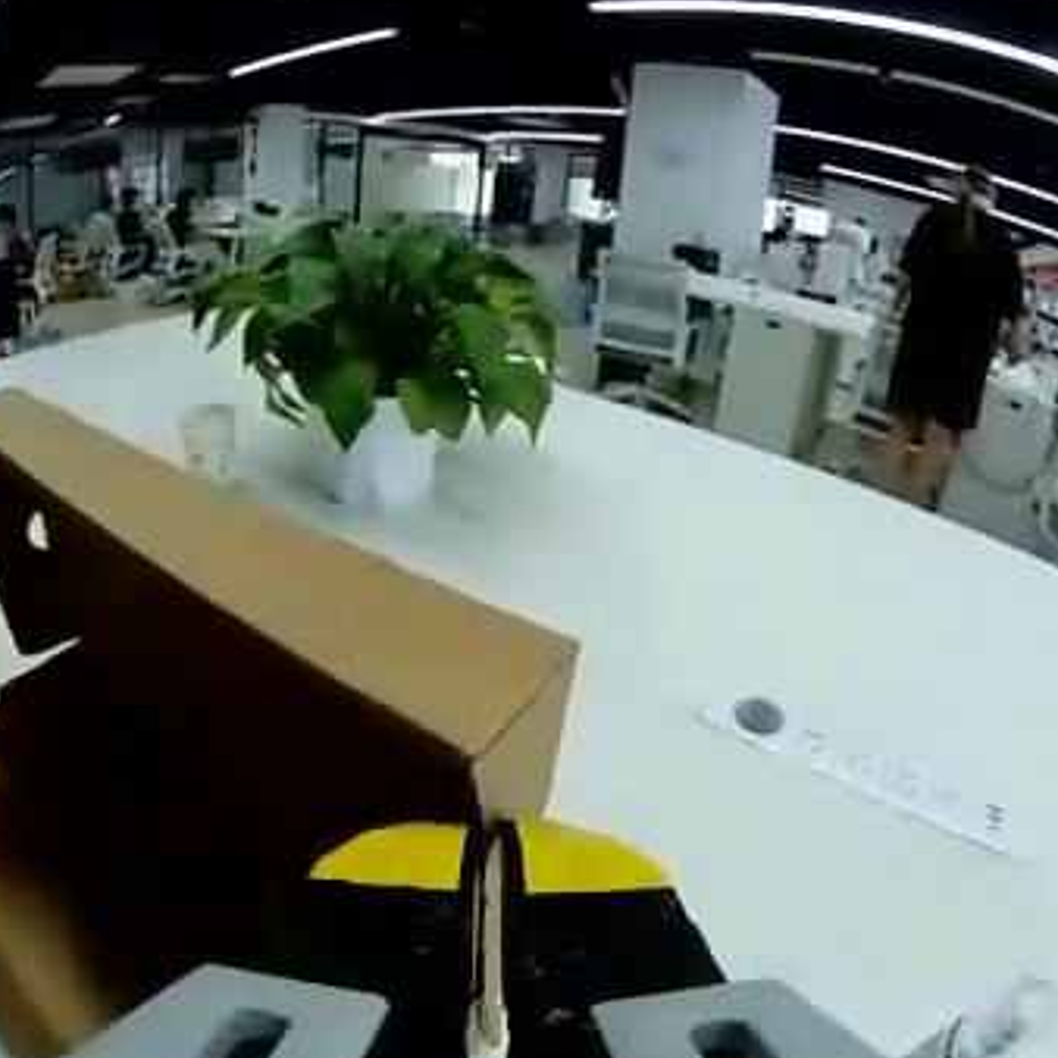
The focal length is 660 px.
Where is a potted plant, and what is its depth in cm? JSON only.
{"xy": [374, 345], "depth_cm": 58.3}
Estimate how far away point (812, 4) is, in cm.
254.5
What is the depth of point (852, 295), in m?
4.44
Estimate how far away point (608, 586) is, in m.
0.61
